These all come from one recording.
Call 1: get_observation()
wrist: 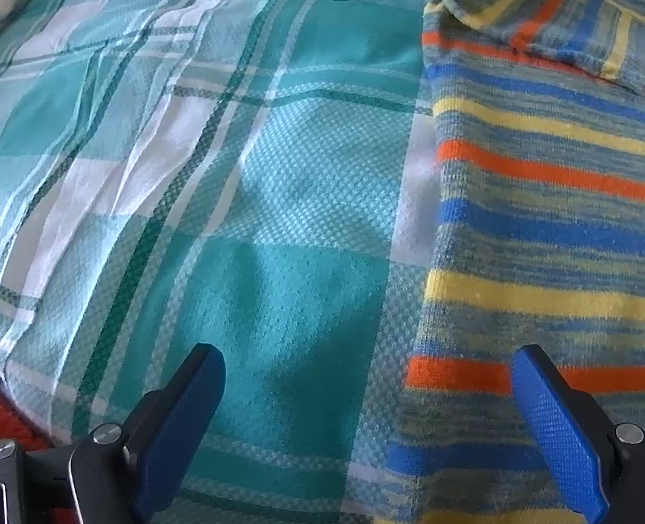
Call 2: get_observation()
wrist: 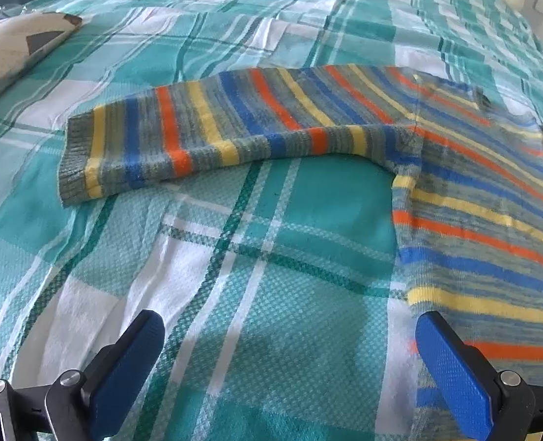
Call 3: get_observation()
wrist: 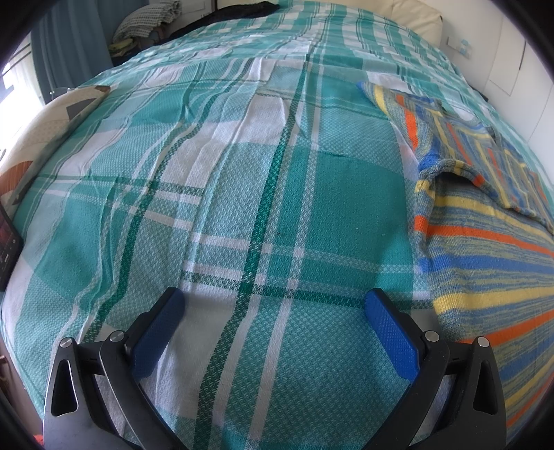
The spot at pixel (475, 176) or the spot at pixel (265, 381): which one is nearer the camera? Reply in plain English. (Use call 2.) Going with the spot at pixel (265, 381).
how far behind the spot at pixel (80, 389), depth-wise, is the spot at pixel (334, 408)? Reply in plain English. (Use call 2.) That's about 5.2 cm.
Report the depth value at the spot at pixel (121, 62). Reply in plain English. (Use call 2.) It's about 24.7 cm away.
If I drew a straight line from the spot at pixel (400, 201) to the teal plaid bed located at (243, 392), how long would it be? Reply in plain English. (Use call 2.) I get 14.3 cm.
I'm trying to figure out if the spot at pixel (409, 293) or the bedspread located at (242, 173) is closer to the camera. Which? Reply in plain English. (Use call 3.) Pretty sure it's the spot at pixel (409, 293).
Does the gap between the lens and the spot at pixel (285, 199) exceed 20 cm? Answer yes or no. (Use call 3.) no
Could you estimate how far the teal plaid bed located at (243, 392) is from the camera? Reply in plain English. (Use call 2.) Estimated at 11.3 cm.
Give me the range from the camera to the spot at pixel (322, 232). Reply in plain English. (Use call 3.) It's roughly 10.6 cm from the lens.
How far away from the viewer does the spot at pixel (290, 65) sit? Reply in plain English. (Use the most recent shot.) It's about 21.5 cm away.
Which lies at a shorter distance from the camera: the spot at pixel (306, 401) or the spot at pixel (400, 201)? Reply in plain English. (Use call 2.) The spot at pixel (306, 401), I think.
